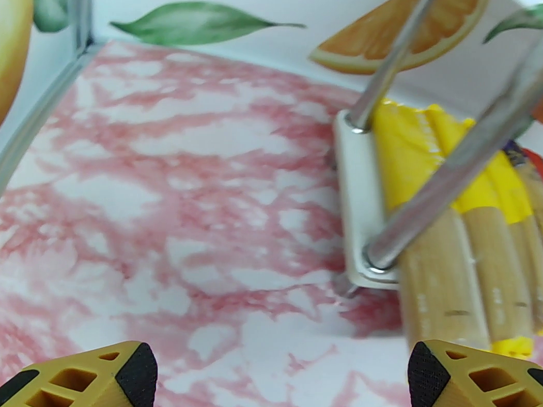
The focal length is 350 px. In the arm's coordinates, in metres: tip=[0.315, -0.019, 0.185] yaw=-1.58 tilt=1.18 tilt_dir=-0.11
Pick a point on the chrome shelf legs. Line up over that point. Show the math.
Chrome shelf legs: pixel (425, 203)
Spot straight below the gripper: (209, 400)
Error right in the picture ≈ 0.104 m
Error up in the picture ≈ 0.090 m
Picture right, in the arm's axes = (cos(yaw), sin(yaw)) = (cos(-1.58), sin(-1.58)) = (-0.009, -1.000)
Picture up, in the arm's axes = (-sin(yaw), cos(yaw)) = (1.000, -0.009)
Move = error right * picture right + error up * picture up = 0.104 * (-0.009, -1.000) + 0.090 * (1.000, -0.009) = (0.089, -0.105) m
Target = tip + move = (0.315, -0.019) + (0.089, -0.105) = (0.404, -0.124) m
Distance to move = sqrt(0.089^2 + (-0.105)^2) = 0.138 m
Lined up before the move (within 0.02 m)? 0.138 >= 0.02, so no
